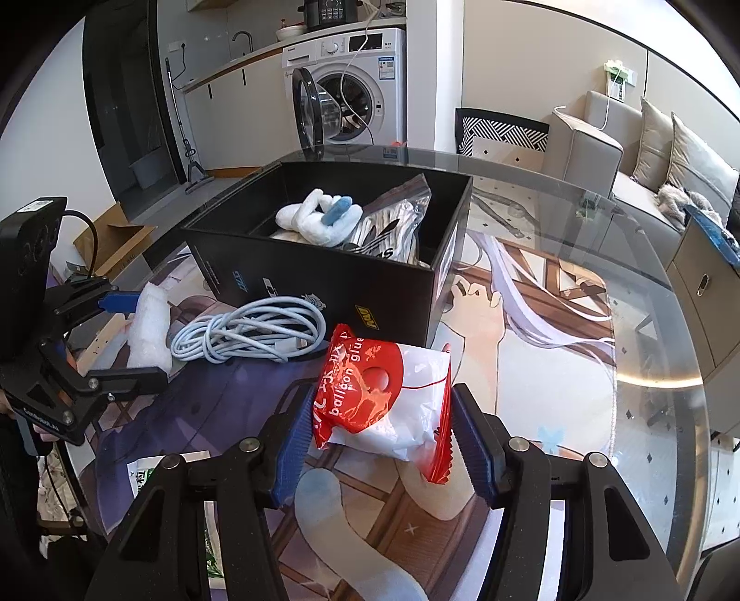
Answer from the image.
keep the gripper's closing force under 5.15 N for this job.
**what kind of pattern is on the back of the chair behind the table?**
it has a black and white geometric line pattern.

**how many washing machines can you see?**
just one

**depth check: the washing machine at pixel (352,92) vs the sofa at pixel (586,149), which is farther**
Farther: the washing machine

**Okay, how far behind the spot at pixel (503,439) does the spot at pixel (243,301) sit?**
10.9 centimetres behind.

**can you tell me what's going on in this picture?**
black robot grippers are reaching over a glass table with an illustrated mat, where a red and white packet sits in front of an open black box and a coiled white cable, with a kitchen area and a sofa in the background.

**Straight-line distance, the washing machine at pixel (352,92) to the box at pixel (324,277)?**
Roughly 126.7 centimetres in a straight line.

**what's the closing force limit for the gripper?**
5.15 N

**Work out how far the box at pixel (324,277) is from the camera's viewpoint.**
Its depth is about 13.3 centimetres.

